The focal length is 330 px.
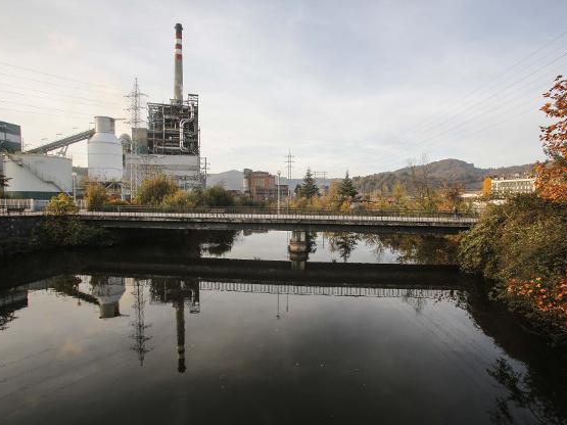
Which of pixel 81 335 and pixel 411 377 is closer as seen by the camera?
pixel 411 377

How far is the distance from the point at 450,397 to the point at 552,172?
25.0ft

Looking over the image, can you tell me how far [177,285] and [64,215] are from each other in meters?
20.2

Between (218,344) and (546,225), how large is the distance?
15.9 meters

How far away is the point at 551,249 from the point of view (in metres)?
13.0

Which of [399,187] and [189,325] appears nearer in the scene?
[189,325]

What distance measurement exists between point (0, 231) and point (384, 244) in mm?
41475

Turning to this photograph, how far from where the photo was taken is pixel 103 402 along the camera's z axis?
10.1 m

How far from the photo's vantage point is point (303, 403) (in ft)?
33.2

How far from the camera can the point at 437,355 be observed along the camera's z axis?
13458 mm

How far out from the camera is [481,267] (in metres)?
25.5

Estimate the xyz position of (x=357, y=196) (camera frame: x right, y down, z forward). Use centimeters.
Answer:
(1679, -360, 7377)

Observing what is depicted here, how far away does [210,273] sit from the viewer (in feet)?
91.4

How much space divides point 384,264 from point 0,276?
31.2 meters

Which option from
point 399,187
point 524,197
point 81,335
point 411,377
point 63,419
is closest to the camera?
point 63,419

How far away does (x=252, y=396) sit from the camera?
34.1ft

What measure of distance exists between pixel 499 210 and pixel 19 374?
2888 centimetres

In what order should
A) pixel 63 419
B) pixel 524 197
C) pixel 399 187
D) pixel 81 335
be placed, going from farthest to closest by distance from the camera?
1. pixel 399 187
2. pixel 524 197
3. pixel 81 335
4. pixel 63 419

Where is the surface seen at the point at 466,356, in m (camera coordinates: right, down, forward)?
(7.65, 6.00, 13.40)

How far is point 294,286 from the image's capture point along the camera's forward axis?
2417 centimetres

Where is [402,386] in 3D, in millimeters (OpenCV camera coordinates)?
(4052, 5950, 11014)

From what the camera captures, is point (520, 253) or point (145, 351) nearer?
point (145, 351)

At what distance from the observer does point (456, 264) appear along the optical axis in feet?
98.0
